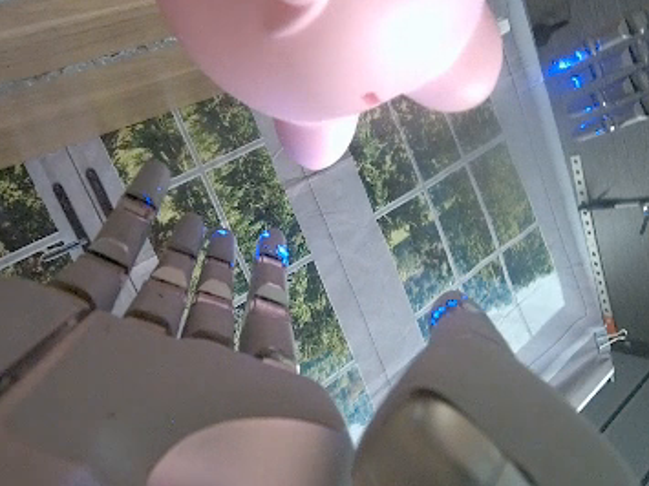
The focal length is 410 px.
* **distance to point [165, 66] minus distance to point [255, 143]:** -27.0 centimeters
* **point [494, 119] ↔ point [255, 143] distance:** 55.3 centimeters
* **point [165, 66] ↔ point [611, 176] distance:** 240.9 centimeters
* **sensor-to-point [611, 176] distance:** 222.3 centimeters
